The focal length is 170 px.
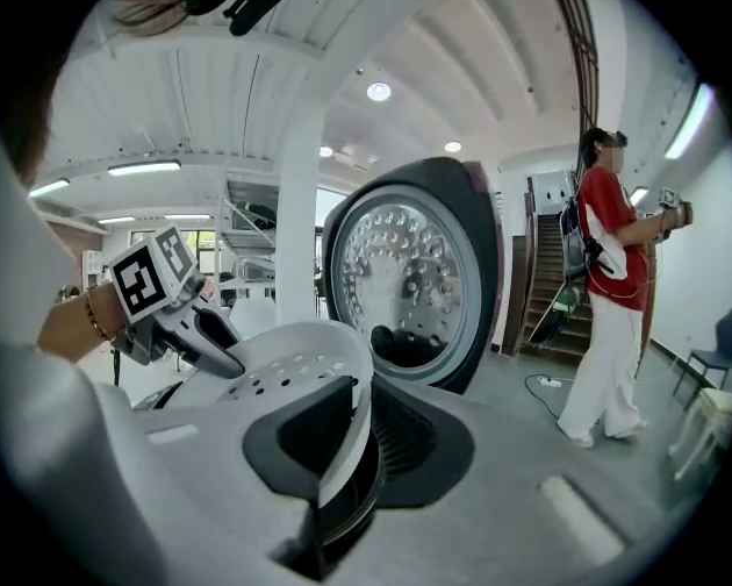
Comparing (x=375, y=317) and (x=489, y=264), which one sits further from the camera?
(x=375, y=317)

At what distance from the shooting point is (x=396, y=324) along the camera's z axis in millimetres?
202

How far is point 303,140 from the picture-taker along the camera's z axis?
106.1 cm

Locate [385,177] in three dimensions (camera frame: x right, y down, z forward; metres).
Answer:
(0.020, -0.118, 0.159)

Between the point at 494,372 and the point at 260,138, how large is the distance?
148.69 inches

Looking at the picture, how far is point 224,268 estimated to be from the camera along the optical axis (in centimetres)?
471.9

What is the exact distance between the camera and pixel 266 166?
213.2cm

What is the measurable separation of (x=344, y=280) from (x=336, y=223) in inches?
3.49

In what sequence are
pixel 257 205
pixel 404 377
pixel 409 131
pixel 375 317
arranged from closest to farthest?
pixel 404 377, pixel 375 317, pixel 257 205, pixel 409 131

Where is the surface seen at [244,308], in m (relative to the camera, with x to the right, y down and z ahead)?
(-1.647, 0.221, 2.099)

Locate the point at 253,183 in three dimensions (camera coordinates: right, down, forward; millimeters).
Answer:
(-881, -863, 1098)

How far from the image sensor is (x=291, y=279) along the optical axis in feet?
3.923

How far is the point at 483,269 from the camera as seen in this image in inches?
4.23

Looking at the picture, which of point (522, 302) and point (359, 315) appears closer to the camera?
point (359, 315)

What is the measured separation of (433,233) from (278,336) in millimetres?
184

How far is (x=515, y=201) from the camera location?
1.551m

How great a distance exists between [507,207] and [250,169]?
3.504m

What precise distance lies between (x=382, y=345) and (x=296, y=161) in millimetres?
1470

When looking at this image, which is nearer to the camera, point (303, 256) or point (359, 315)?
point (359, 315)

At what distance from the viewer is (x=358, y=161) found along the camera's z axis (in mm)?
5550

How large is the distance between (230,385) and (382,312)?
200 mm

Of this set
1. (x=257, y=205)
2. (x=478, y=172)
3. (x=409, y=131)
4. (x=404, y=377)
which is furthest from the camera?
(x=409, y=131)

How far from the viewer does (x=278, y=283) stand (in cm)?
119.2
